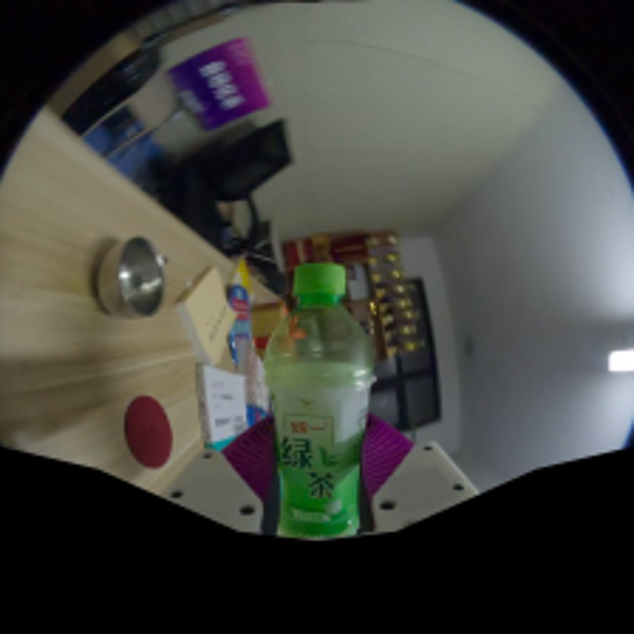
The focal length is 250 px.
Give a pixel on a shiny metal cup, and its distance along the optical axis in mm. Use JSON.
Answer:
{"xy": [131, 273], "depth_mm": 201}

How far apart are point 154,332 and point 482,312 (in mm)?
3225

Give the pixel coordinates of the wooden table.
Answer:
(58,241)

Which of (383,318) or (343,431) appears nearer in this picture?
(343,431)

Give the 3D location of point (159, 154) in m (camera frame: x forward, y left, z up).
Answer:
(1.077, 1.037, 1.055)

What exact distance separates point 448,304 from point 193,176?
3610 mm

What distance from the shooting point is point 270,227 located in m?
2.54

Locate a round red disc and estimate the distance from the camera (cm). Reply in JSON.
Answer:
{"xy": [148, 431], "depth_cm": 21.4}

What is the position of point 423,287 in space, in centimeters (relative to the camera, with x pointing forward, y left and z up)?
(342.2, -154.7, 42.0)

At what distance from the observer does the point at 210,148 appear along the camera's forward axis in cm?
92.8

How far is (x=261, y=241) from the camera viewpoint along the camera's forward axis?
100.20 inches

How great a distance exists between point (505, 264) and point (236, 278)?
260.5 cm

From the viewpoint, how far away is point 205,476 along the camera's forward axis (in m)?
0.07

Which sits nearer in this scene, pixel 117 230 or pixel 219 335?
pixel 117 230

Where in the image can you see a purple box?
[222, 86]

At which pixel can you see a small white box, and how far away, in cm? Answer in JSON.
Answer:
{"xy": [225, 392], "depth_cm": 44.8}

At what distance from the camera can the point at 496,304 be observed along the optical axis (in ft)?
7.47

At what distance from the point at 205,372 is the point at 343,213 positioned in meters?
2.59

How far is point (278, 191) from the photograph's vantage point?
6.538ft

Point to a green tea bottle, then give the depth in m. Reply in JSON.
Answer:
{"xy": [318, 397], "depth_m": 0.097}

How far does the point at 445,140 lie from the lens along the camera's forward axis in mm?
1383

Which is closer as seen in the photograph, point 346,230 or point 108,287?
point 108,287

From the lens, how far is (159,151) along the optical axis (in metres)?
1.07
